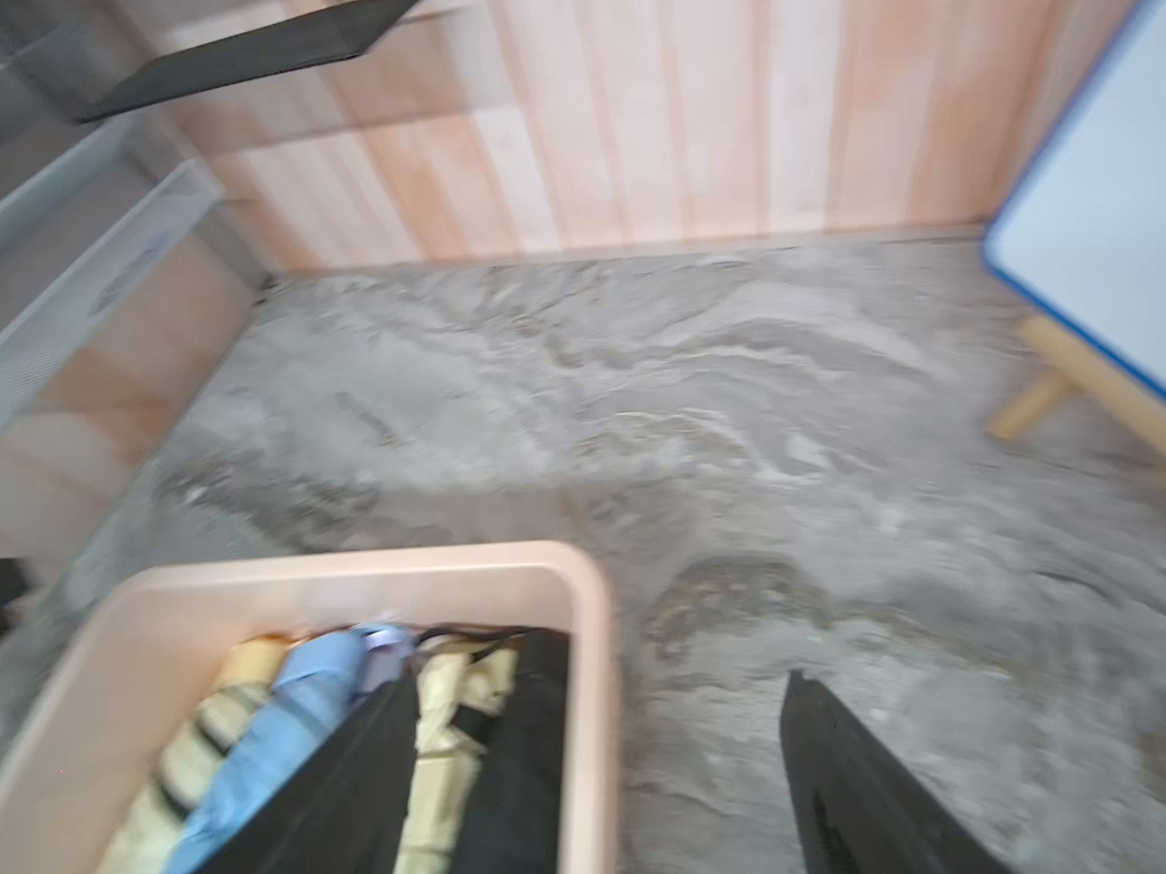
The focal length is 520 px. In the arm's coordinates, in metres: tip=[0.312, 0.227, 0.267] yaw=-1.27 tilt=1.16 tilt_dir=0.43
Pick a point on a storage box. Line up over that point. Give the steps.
Storage box: pixel (143, 657)
Going straight down, the gripper lands at: (740, 808)
Error right in the image ≈ -0.337 m
Error up in the image ≈ 0.067 m
Image right, in the arm's axes = (cos(yaw), sin(yaw)) = (cos(-1.27), sin(-1.27)) = (0.296, -0.955)
Image up, in the arm's axes = (-sin(yaw), cos(yaw)) = (0.955, 0.296)
Move = error right × image right + error up × image up = -0.337 × (0.296, -0.955) + 0.067 × (0.955, 0.296) = (-0.036, 0.342) m
New position = tip + move = (0.312, 0.227) + (-0.036, 0.342) = (0.276, 0.569) m
Length of the move = √((-0.036)² + 0.342²) = 0.344 m
Already lined up (within 0.02 m)? 0.344 ≥ 0.02, so no
